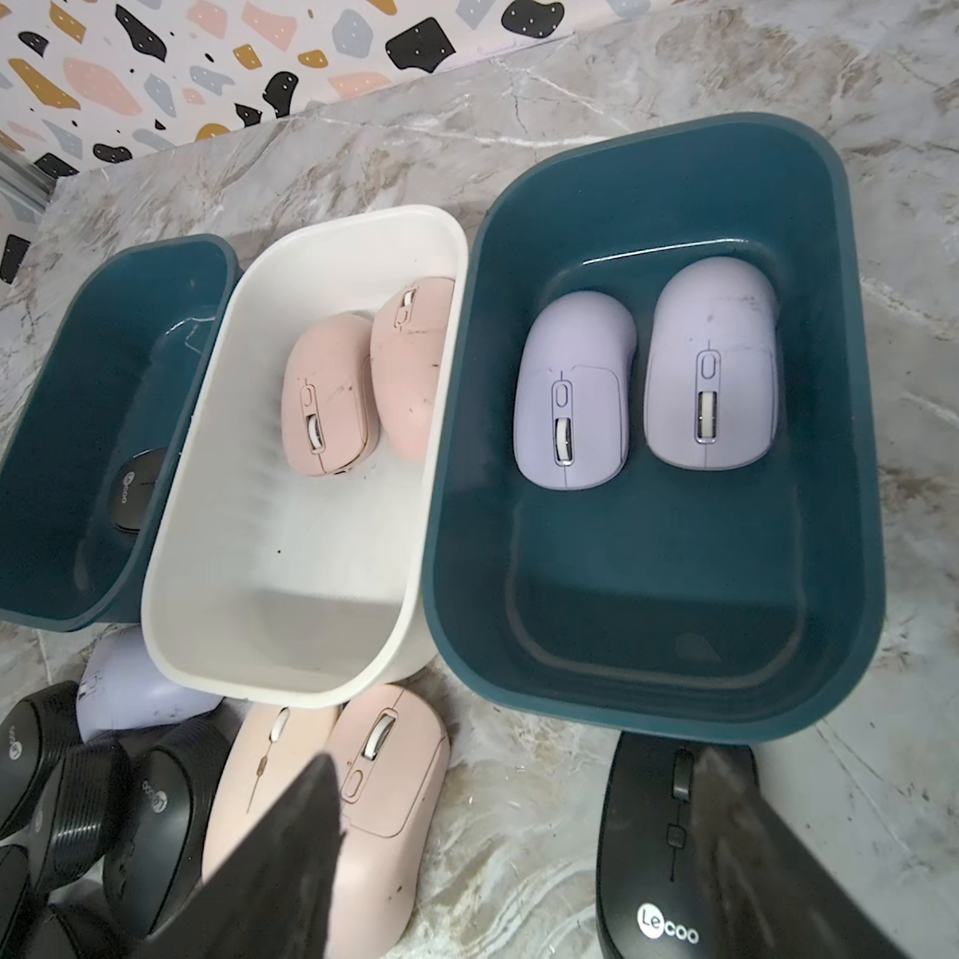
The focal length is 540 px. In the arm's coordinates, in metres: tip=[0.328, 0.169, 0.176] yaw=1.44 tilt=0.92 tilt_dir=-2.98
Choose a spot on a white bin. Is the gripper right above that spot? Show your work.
White bin: pixel (282, 610)
Where the gripper would land: (642, 754)
Offset right in the image ≈ -0.208 m
Offset up in the image ≈ 0.066 m
Image right, in the arm's axes = (cos(yaw), sin(yaw)) = (cos(1.44), sin(1.44)) = (0.130, 0.991)
Image up, in the arm's axes = (-sin(yaw), cos(yaw)) = (-0.991, 0.130)
Move = offset right * image right + offset up * image up = -0.208 * (0.130, 0.991) + 0.066 * (-0.991, 0.130) = (-0.092, -0.198) m
Goal = tip + move = (0.328, 0.169) + (-0.092, -0.198) = (0.236, -0.029) m
Length of the move = sqrt((-0.092)^2 + (-0.198)^2) = 0.218 m
Lined up (within 0.02 m)? 0.218 >= 0.02, so no
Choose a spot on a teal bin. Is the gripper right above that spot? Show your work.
Teal bin: pixel (670, 601)
Where the gripper would land: (642, 754)
Offset right in the image ≈ 0.015 m
Offset up in the image ≈ 0.058 m
Image right, in the arm's axes = (cos(yaw), sin(yaw)) = (cos(1.44), sin(1.44)) = (0.130, 0.991)
Image up, in the arm's axes = (-sin(yaw), cos(yaw)) = (-0.991, 0.130)
Move = offset right * image right + offset up * image up = 0.015 * (0.130, 0.991) + 0.058 * (-0.991, 0.130) = (-0.056, 0.022) m
Goal = tip + move = (0.328, 0.169) + (-0.056, 0.022) = (0.272, 0.191) m
Length of the move = sqrt((-0.056)^2 + 0.022^2) = 0.060 m
Lined up (within 0.02 m)? 0.060 >= 0.02, so no
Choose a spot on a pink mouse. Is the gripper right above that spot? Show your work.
Pink mouse: pixel (388, 744)
Where the gripper would land: (642, 754)
Offset right in the image ≈ -0.113 m
Offset up in the image ≈ 0.001 m
Image right, in the arm's axes = (cos(yaw), sin(yaw)) = (cos(1.44), sin(1.44)) = (0.130, 0.991)
Image up, in the arm's axes = (-sin(yaw), cos(yaw)) = (-0.991, 0.130)
Move = offset right * image right + offset up * image up = -0.113 * (0.130, 0.991) + 0.001 * (-0.991, 0.130) = (-0.016, -0.112) m
Goal = tip + move = (0.328, 0.169) + (-0.016, -0.112) = (0.312, 0.057) m
Length of the move = sqrt((-0.016)^2 + (-0.112)^2) = 0.113 m
Lined up (within 0.02 m)? 0.113 >= 0.02, so no
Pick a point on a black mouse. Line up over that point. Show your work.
Black mouse: pixel (175, 773)
Where the gripper would land: (642, 754)
Offset right in the image ≈ -0.238 m
Offset up in the image ≈ -0.014 m
Image right, in the arm's axes = (cos(yaw), sin(yaw)) = (cos(1.44), sin(1.44)) = (0.130, 0.991)
Image up, in the arm's axes = (-sin(yaw), cos(yaw)) = (-0.991, 0.130)
Move = offset right * image right + offset up * image up = -0.238 * (0.130, 0.991) + (-0.014) * (-0.991, 0.130) = (-0.017, -0.238) m
Goal = tip + move = (0.328, 0.169) + (-0.017, -0.238) = (0.311, -0.069) m
Length of the move = sqrt((-0.017)^2 + (-0.238)^2) = 0.239 m
Lined up before moving (within 0.02 m)? 0.239 >= 0.02, so no
